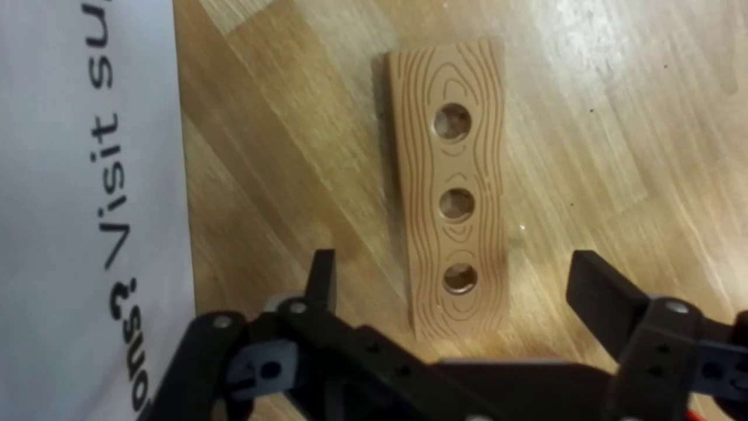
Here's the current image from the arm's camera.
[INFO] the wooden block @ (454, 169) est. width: 36 millimeters
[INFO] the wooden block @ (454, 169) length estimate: 110 millimeters
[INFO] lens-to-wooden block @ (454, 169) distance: 149 millimeters
